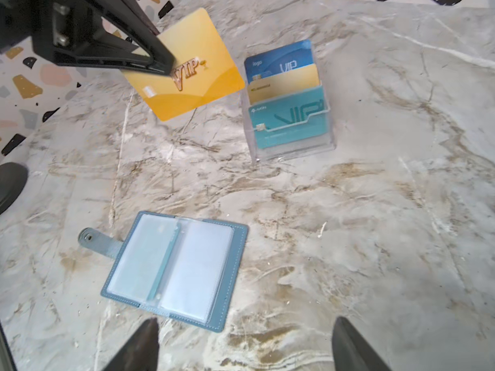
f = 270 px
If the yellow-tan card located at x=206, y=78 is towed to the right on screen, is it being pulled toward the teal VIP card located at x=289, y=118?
yes
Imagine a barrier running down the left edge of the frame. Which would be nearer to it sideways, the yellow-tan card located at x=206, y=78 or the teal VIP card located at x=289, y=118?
the yellow-tan card
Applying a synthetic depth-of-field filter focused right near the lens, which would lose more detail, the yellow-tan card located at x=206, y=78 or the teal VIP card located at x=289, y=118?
the teal VIP card
